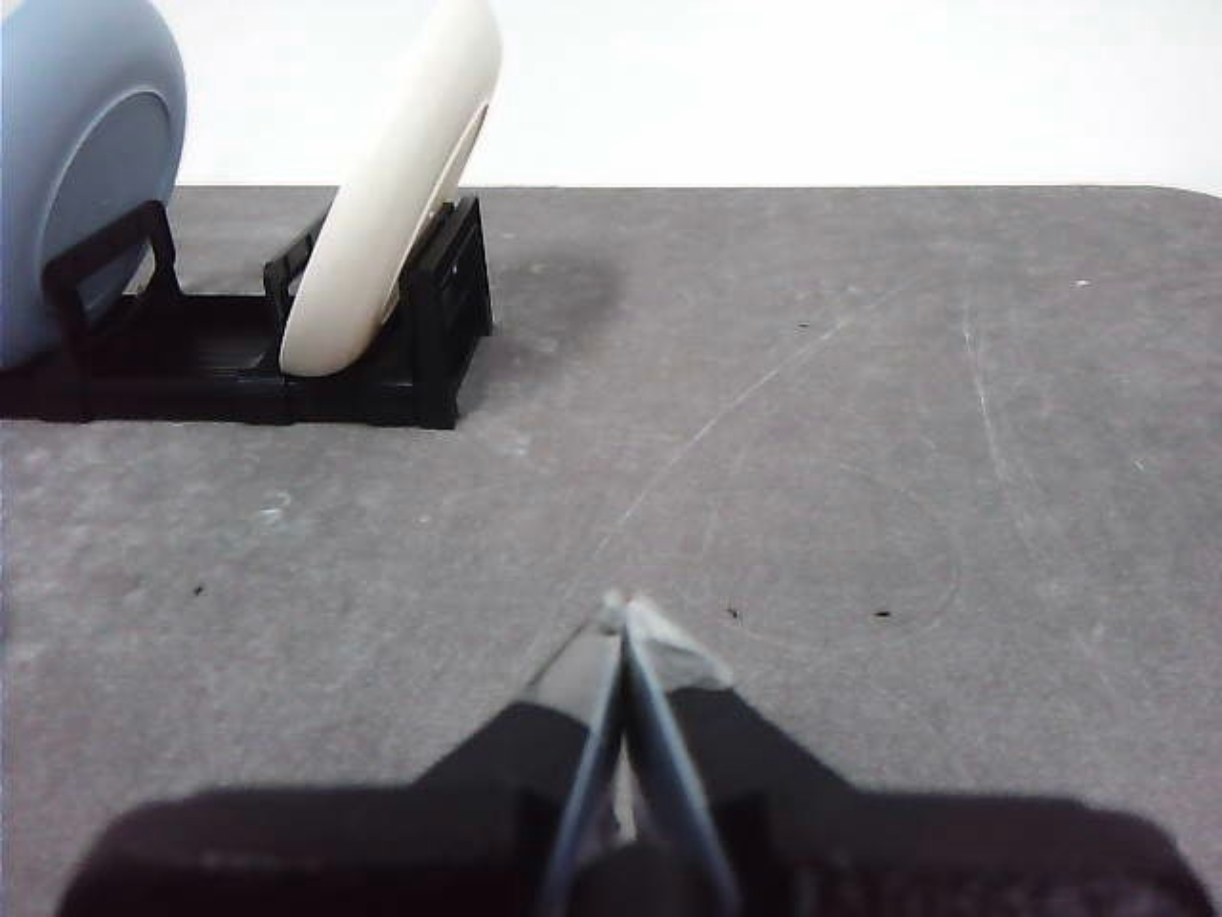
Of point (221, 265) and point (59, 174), point (59, 174) is higher.
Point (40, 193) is 0.112 m above the table.
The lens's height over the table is 0.215 m.
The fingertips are 0.120 m off the table.
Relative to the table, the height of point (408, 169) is 0.127 m.
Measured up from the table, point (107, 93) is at 0.144 m.
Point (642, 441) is 0.000 m above the table.
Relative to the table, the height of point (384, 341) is 0.039 m.
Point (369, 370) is 0.026 m above the table.
